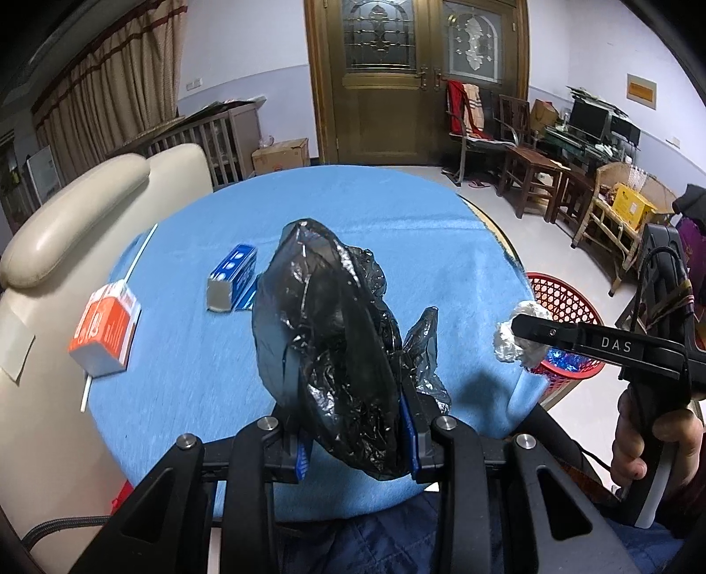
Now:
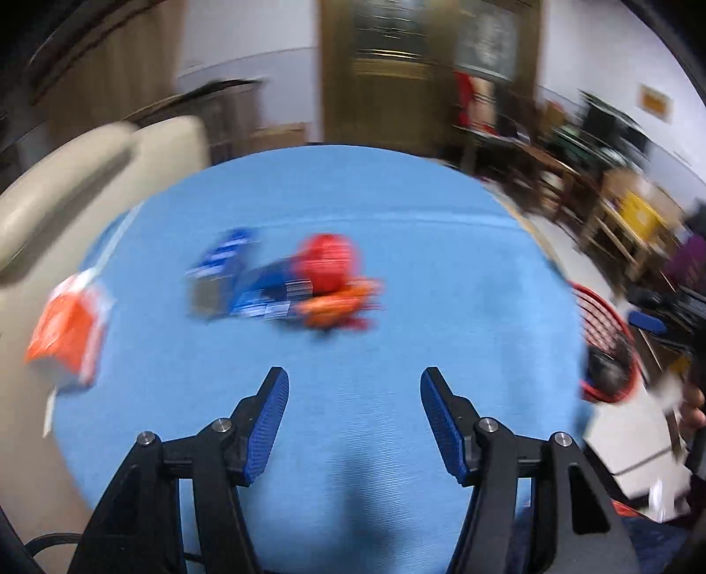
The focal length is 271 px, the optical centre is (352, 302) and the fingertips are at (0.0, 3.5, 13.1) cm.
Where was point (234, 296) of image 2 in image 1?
[245, 295]
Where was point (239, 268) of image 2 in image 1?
[245, 274]
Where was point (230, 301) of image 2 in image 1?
[242, 299]
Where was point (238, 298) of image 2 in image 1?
[249, 297]
